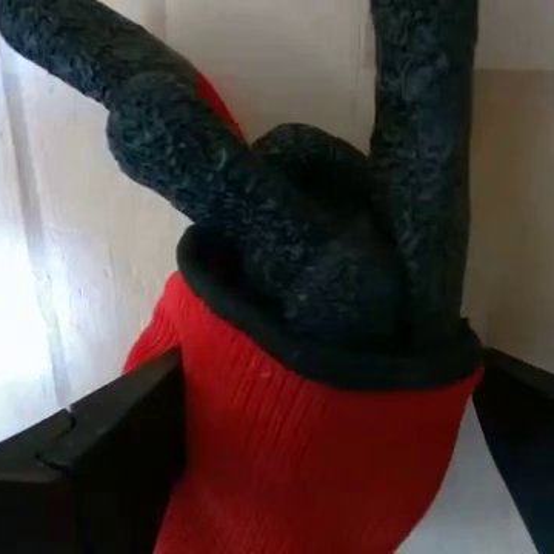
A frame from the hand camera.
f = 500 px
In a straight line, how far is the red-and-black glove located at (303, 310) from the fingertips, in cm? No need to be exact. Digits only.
4
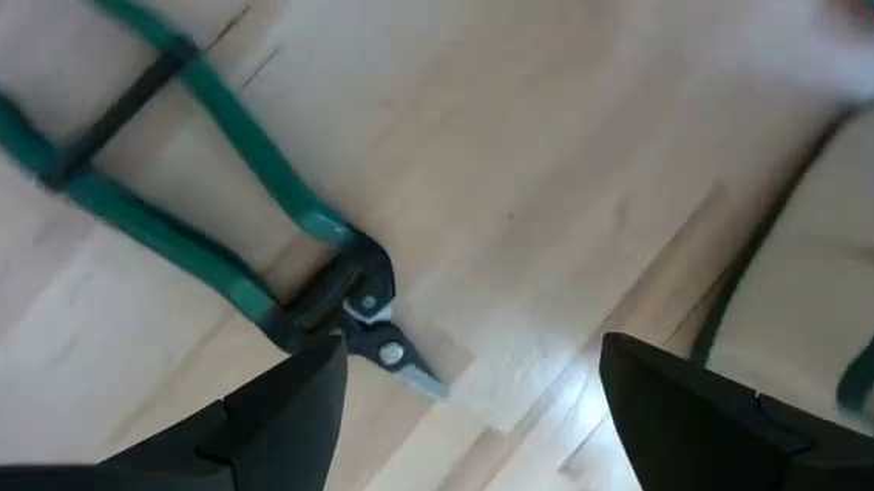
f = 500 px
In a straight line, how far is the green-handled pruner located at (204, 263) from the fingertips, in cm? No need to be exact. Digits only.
9
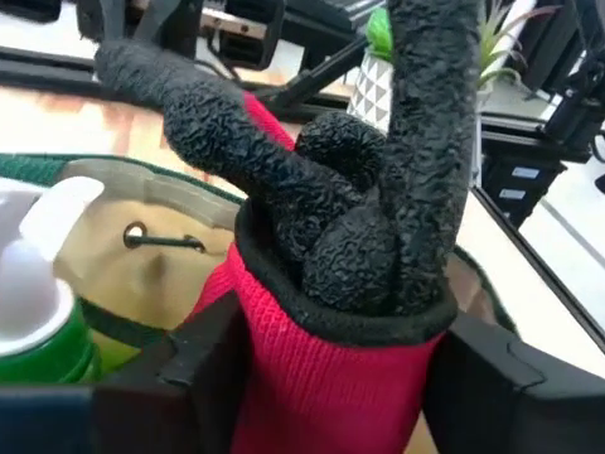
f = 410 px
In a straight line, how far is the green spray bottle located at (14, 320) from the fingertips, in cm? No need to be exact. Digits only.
8
